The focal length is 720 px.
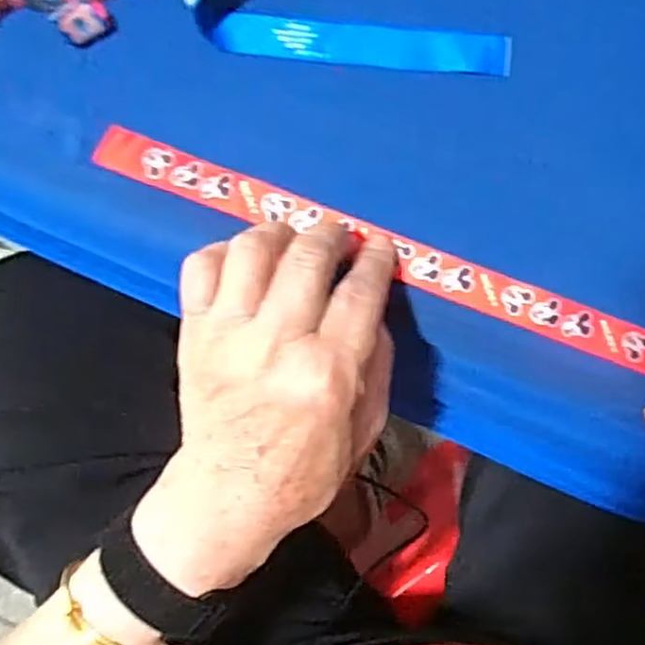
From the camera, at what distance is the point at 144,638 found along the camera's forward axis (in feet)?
1.044

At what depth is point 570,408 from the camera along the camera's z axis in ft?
1.233

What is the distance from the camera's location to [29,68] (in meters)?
0.404

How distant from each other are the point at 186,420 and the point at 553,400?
0.193 meters

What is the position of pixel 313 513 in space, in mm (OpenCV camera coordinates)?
(-2, 85, 316)

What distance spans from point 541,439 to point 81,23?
0.311m

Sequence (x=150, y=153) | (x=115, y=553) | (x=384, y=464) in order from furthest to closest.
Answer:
(x=384, y=464) > (x=150, y=153) > (x=115, y=553)

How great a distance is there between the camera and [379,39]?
0.380m

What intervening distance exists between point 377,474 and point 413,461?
49mm

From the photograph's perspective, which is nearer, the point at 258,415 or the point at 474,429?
the point at 258,415

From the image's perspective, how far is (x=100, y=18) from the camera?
38.8 centimetres

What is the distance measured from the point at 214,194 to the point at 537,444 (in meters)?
0.214

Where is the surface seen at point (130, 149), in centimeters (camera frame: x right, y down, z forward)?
(-8.7, -8.0, 37.6)

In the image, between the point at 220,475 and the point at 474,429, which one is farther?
the point at 474,429

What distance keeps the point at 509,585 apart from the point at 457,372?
6.56 inches

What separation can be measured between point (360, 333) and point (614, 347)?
0.128 meters

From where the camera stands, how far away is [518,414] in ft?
1.270

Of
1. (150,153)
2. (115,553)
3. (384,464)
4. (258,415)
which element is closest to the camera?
(258,415)

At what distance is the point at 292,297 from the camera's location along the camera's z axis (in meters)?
0.298

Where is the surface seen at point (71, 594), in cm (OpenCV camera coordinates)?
(-10.7, 12.2, 33.1)

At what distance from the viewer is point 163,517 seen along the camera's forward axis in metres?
0.319

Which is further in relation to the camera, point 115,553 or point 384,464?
point 384,464

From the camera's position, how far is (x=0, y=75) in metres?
0.408
